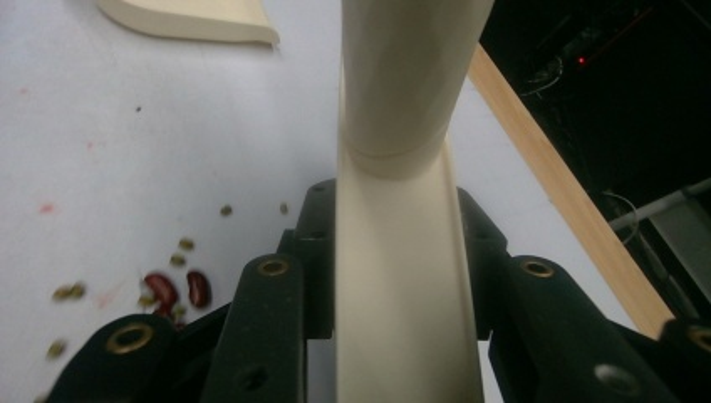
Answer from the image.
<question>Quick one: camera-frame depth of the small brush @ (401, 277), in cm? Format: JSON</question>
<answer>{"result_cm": 7.7}</answer>
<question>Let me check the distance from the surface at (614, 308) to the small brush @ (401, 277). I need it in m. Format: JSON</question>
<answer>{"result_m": 0.257}</answer>
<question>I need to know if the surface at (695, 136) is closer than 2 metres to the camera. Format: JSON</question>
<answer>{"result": true}</answer>
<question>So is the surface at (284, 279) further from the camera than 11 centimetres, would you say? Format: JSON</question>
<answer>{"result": false}</answer>
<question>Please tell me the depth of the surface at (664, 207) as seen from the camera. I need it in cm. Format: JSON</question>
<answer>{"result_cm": 123.8}</answer>
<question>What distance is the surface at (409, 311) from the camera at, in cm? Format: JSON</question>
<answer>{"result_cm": 7.3}</answer>
